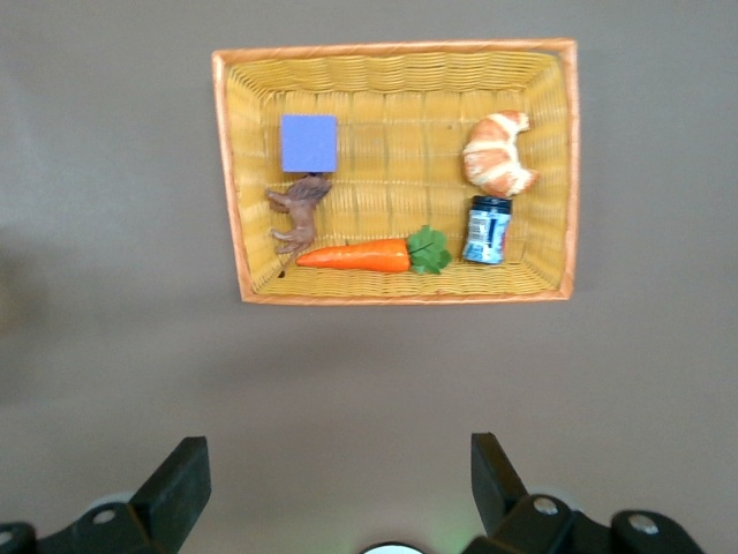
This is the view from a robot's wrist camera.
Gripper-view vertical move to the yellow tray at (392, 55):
Up.
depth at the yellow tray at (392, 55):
48 cm.
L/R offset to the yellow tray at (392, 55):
4 cm to the right.
